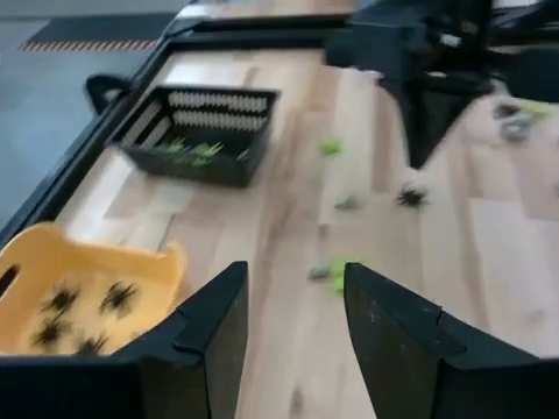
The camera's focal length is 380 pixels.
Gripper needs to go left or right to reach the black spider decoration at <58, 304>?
Left
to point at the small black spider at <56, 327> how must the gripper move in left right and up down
Left by 18 cm; down by 14 cm
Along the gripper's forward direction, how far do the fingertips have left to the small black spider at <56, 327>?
16 cm
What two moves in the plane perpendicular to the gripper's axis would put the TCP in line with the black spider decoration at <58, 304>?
Left by 18 cm; down by 13 cm
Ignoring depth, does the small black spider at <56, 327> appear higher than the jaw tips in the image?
No
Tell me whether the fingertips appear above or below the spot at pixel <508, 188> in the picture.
Below
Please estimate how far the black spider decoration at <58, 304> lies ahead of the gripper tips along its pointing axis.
17 cm
